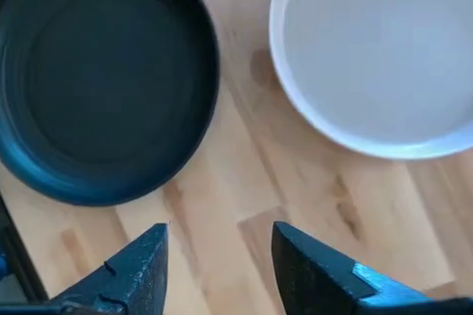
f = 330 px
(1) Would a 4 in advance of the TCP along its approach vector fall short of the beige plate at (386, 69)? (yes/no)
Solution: Yes.
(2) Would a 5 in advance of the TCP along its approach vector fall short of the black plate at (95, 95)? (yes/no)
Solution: Yes.
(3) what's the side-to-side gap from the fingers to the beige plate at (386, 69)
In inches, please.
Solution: 5.1 right
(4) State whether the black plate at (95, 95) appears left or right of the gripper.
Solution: left
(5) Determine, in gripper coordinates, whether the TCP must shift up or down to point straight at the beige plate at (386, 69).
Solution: up
